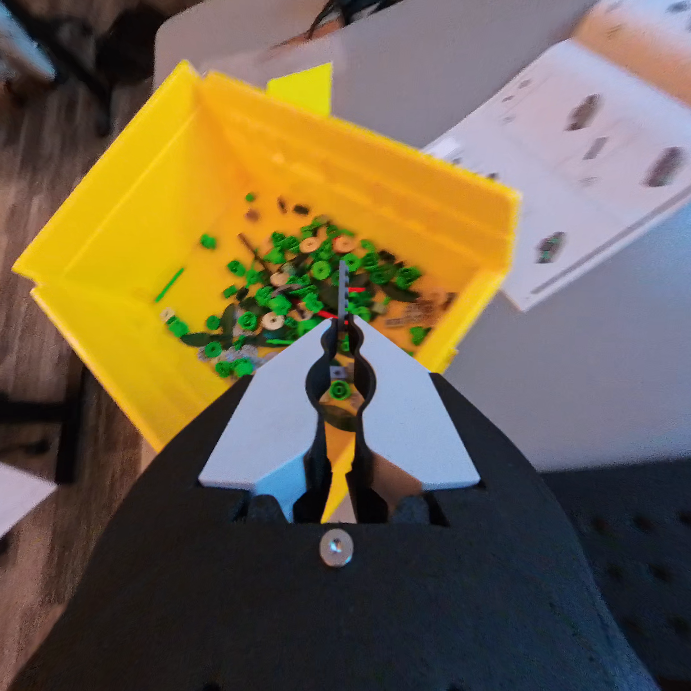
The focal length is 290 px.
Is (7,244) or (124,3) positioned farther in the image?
(124,3)

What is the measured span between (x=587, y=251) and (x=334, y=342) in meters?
0.220

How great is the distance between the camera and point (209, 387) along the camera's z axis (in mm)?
239

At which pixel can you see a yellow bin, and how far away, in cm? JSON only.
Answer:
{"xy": [157, 179], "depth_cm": 25.5}

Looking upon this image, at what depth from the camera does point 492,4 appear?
0.295 metres

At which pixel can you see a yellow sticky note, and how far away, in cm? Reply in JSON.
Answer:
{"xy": [301, 87], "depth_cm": 33.5}

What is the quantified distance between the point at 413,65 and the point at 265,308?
29.8 cm

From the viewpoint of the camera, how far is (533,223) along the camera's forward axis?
23.4 centimetres

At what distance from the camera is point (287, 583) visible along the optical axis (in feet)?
0.151

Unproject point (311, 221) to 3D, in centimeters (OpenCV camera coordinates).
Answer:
(-3.4, -12.2, 28.5)

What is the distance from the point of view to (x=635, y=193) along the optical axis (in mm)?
219

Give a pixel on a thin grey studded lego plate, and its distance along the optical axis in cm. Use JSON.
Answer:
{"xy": [343, 289], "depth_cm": 15.7}

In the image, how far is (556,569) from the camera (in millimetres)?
51

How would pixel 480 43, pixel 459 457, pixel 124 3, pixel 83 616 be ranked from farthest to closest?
pixel 124 3 > pixel 480 43 > pixel 459 457 > pixel 83 616

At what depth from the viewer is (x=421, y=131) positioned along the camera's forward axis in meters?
0.281

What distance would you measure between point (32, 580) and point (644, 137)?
6.534 ft

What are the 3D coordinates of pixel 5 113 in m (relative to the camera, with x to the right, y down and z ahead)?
(-2.336, -1.597, 1.993)

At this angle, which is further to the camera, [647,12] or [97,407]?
[97,407]

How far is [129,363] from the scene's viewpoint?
7.98 inches

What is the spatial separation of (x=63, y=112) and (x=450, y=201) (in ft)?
9.205
